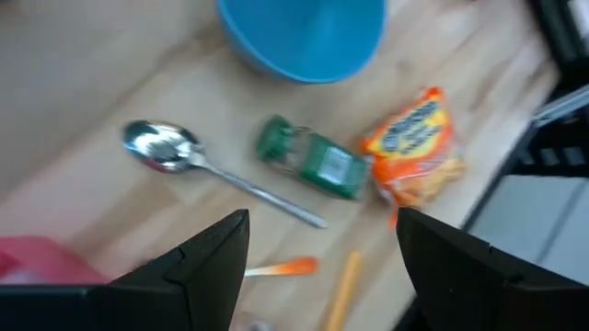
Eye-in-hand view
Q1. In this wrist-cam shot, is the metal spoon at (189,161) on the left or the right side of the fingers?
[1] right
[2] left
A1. [2] left

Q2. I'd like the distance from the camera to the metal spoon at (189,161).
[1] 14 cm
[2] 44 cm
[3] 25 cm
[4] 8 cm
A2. [3] 25 cm

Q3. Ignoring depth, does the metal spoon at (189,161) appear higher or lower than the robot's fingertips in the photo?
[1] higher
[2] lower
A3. [1] higher

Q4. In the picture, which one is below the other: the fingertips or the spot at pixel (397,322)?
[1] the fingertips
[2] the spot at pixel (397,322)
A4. [2] the spot at pixel (397,322)

